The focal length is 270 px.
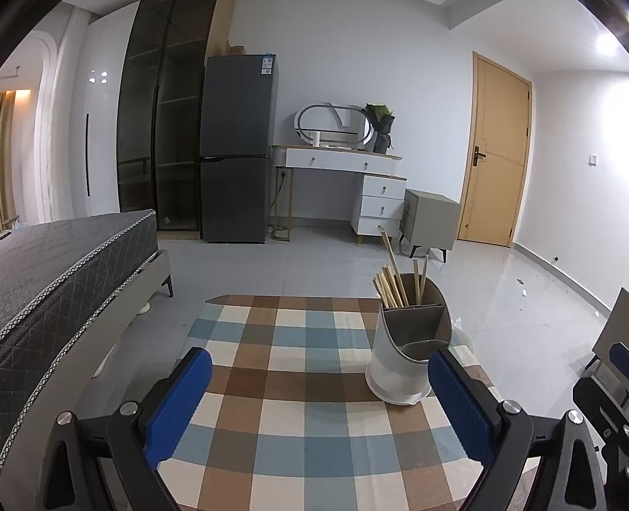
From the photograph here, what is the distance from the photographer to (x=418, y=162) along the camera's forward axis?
7.307ft

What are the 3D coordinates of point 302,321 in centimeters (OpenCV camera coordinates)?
(-2.5, 13.7, 54.8)

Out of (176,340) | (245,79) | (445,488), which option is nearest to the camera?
(445,488)

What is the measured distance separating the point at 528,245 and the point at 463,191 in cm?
108.6

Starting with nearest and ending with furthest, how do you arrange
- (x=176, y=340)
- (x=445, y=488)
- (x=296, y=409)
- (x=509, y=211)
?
1. (x=445, y=488)
2. (x=296, y=409)
3. (x=176, y=340)
4. (x=509, y=211)

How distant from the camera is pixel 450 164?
223.9cm

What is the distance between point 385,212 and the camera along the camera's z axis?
77.16 inches

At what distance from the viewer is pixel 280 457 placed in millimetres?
263

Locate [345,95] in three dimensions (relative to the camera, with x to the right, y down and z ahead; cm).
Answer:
(26.0, -137.8, 198.9)

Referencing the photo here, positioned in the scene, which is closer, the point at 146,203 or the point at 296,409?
the point at 296,409

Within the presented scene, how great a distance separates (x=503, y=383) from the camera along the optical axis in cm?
76.3

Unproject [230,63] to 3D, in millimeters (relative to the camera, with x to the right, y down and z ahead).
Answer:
(-563, -1314, 1397)

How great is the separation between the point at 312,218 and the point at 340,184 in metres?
0.397

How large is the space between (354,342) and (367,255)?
143.3cm

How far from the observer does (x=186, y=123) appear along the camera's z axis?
1614 millimetres

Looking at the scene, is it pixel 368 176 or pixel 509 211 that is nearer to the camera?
pixel 368 176

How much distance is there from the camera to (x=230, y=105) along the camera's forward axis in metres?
1.516

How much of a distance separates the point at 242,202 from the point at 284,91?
1063 mm

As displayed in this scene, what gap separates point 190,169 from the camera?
1.758 meters

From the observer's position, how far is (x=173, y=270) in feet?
4.778

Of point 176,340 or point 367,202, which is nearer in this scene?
point 176,340

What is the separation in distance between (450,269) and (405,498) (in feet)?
5.932

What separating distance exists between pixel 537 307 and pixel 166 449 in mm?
2016
